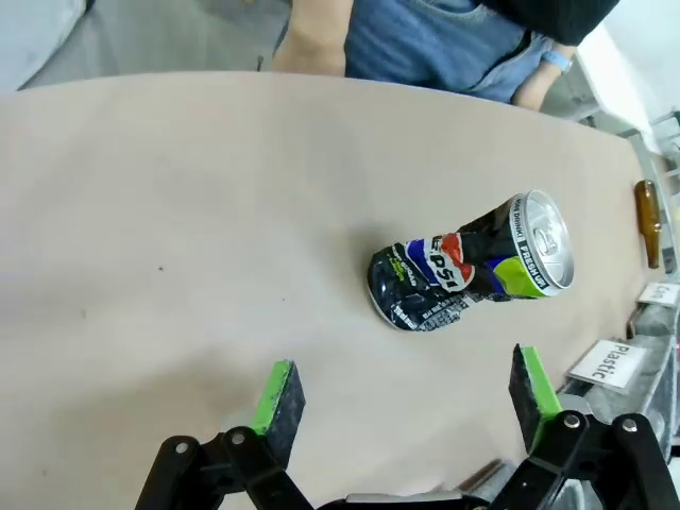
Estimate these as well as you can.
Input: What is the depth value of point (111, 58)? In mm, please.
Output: Roughly 947 mm.
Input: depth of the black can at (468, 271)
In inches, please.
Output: Roughly 8.0 in.
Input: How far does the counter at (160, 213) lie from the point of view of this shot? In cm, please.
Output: Roughly 20.8 cm.
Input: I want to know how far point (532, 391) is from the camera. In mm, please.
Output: Roughly 106 mm.
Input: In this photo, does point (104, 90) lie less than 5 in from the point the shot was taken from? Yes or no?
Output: No.
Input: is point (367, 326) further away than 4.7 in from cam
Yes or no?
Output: Yes.
